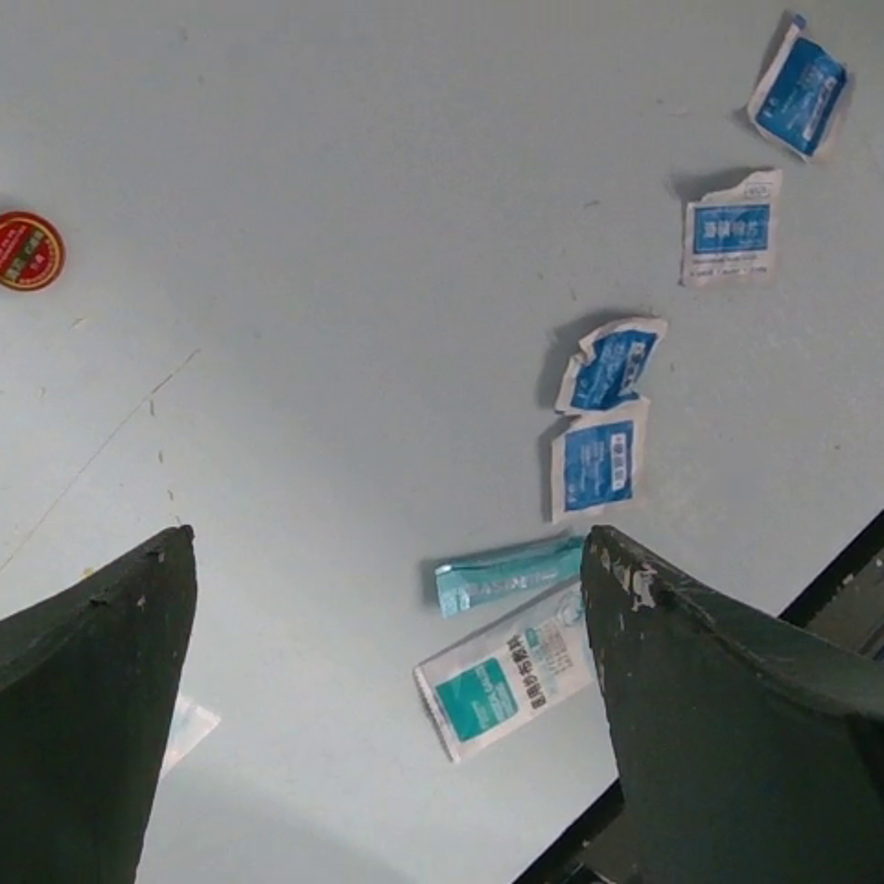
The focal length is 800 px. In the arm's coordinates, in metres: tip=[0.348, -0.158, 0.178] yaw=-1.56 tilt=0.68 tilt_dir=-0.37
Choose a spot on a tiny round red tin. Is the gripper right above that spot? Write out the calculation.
Tiny round red tin: at (23, 244)
Spot straight below the gripper: (267, 390)
Gap right in the image: about -0.079 m
Gap up in the image: about 0.056 m
Image right, in the arm's axes = (cos(yaw), sin(yaw)) = (cos(-1.56), sin(-1.56)) = (0.011, -1.000)
Image up, in the arm's axes = (-sin(yaw), cos(yaw)) = (1.000, 0.011)
Move = gap right * image right + gap up * image up = -0.079 * (0.011, -1.000) + 0.056 * (1.000, 0.011) = (0.055, 0.080) m
New position = tip + move = (0.348, -0.158) + (0.055, 0.080) = (0.403, -0.078) m
Length of the move = sqrt(0.055^2 + 0.080^2) = 0.097 m
Lined up (within 0.02 m)? 0.097 >= 0.02, so no
